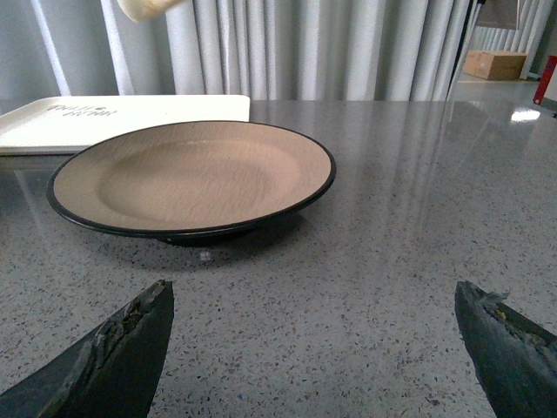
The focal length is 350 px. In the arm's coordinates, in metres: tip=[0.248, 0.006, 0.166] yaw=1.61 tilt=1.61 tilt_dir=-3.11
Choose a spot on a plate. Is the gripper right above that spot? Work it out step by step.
Plate: pixel (186, 180)
Going straight down, the gripper lands: below the image
Error right in the image ≈ -0.094 m
Error up in the image ≈ 0.221 m
Image right, in the arm's axes = (cos(yaw), sin(yaw)) = (cos(1.61), sin(1.61)) = (-0.039, 0.999)
Image up, in the arm's axes = (-sin(yaw), cos(yaw)) = (-0.999, -0.039)
Move = error right · image right + error up · image up = -0.094 · (-0.039, 0.999) + 0.221 · (-0.999, -0.039) = (-0.217, -0.103) m
New position = tip + move = (0.248, 0.006) + (-0.217, -0.103) = (0.031, -0.097) m
Distance to move = √((-0.217)² + (-0.103)²) = 0.240 m
Lined up (within 0.02 m)? 0.240 ≥ 0.02, so no
